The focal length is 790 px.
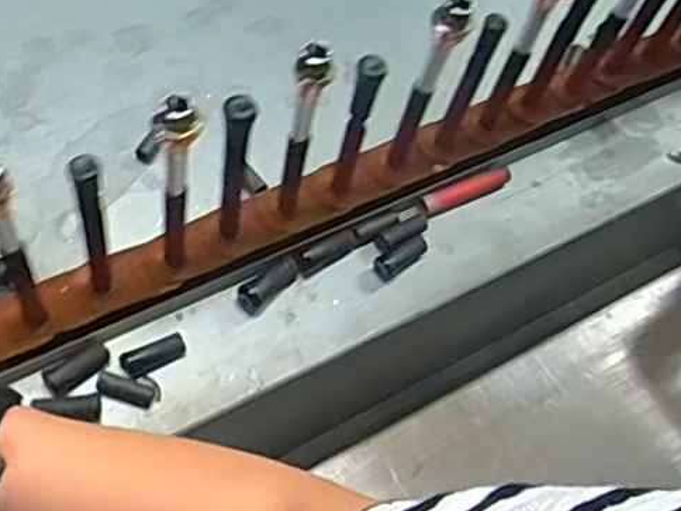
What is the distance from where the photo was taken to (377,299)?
64.9cm

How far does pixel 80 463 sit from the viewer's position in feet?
1.266

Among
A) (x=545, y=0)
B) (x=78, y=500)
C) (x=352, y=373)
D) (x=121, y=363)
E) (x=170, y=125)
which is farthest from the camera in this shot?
(x=352, y=373)

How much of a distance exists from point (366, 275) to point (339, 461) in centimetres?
21.4

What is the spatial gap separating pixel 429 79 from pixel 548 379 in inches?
15.54

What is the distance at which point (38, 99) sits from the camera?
2.337 ft

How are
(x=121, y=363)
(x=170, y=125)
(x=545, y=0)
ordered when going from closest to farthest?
(x=170, y=125)
(x=121, y=363)
(x=545, y=0)

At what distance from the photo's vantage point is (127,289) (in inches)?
23.65

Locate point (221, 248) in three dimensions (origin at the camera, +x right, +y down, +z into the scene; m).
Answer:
(-0.094, -0.005, 0.622)

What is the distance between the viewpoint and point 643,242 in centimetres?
96.9

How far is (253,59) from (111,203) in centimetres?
22.0

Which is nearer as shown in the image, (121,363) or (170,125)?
(170,125)

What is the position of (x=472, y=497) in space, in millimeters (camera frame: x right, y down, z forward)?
(53, 99, 328)

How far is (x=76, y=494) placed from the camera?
1.247ft

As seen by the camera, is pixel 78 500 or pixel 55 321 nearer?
pixel 78 500

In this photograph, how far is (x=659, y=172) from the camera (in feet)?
2.647

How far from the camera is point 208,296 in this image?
623 millimetres

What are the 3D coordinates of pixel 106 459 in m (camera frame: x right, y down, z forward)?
(-0.118, 0.103, 0.390)

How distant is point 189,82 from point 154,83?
3.3 centimetres

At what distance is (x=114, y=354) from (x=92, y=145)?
20.4cm

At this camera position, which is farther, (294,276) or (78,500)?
(294,276)

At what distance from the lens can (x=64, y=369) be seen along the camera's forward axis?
559 mm

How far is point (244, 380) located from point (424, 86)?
0.266 metres
